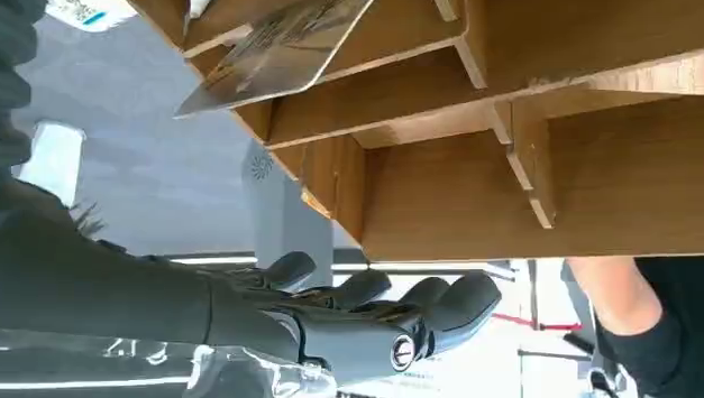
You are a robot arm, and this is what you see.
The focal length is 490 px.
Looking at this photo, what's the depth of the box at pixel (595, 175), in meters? 0.209 meters
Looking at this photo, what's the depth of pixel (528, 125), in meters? 0.202 meters
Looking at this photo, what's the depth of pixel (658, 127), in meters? 0.199 meters
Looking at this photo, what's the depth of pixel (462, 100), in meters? 0.171 meters
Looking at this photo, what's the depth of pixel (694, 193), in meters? 0.186 meters
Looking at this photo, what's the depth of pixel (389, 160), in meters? 0.273 meters
